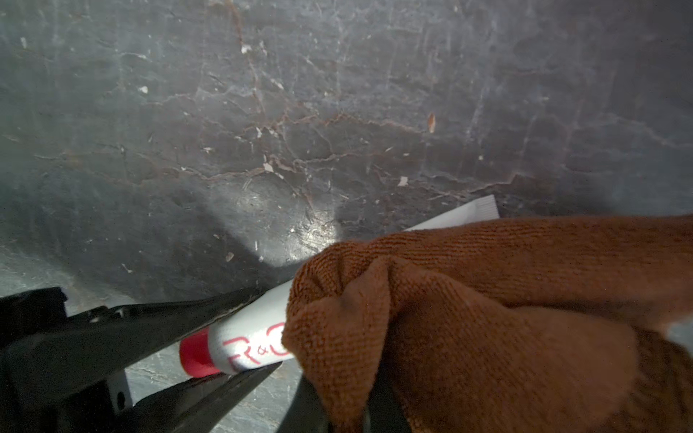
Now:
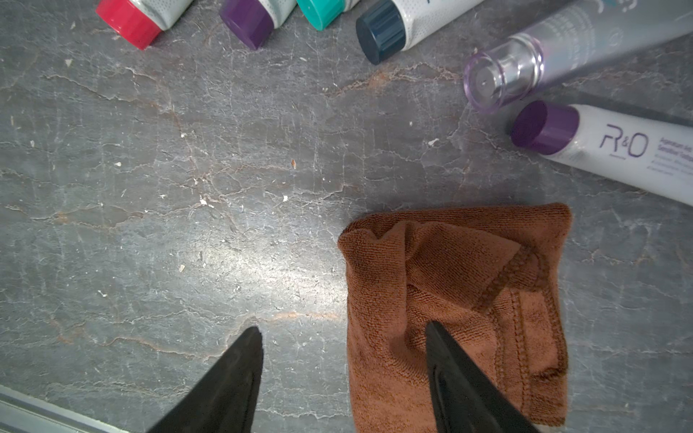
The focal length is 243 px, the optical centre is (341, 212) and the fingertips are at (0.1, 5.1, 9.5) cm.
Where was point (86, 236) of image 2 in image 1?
[104, 191]
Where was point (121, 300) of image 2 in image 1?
[150, 281]
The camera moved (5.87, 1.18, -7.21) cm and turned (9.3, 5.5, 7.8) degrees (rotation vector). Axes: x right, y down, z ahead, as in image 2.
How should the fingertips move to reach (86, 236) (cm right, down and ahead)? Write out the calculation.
In image 1: (104, 191)
Lens distortion: small
With the camera's turn undone = (104, 191) rotated by (-9.3, -5.5, -7.8) degrees = (53, 268)
Shift in x = 53 − 86 = -33 px
Pixels from centre = 53 − 341 = -288 px
Depth = (focal length × move right − pixels from centre × move ahead) / shift = (243 × 5.87 − (-288) × (-7.21)) / (-33) = (1426.41 − 2076.48) / (-33) = -650.07 / (-33) = 19.7 cm
Right of the camera = (x − centre x) × depth / focal length = (86 − 341) × 19.7 / 243 = -20.7 cm
Down from the camera = (y − centre y) × depth / focal length = (236 − 212) × 19.7 / 243 = 1.9 cm
From the fingertips = (right, down, depth) − fingertips = (-20.7, 1.9, 19.7) − (0.1, 5.1, 9.5) = (-20.8, -3.2, 10.2) cm
Between the fingers? no
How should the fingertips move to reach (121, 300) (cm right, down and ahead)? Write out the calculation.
In image 1: (150, 281)
Lens distortion: small
With the camera's turn undone = (150, 281) rotated by (-9.3, -5.5, -7.8) degrees = (108, 367)
Shift in y = 367 − 300 = 67 px
Pixels from centre = 367 − 212 = 155 px
Depth = (focal length × move down − pixels from centre × move ahead) / shift = (243 × 1.18 − 155 × (-7.21)) / 67 = (286.74 − (-1117.55)) / 67 = 1404.29 / 67 = 21.0 cm
Right of the camera ≈ -19.1 cm
Down from the camera ≈ 7.2 cm
From the fingertips = (right, down, depth) − fingertips = (-19.1, 7.2, 21.0) − (0.1, 5.1, 9.5) = (-19.2, 2.1, 11.5) cm
Between the fingers? no
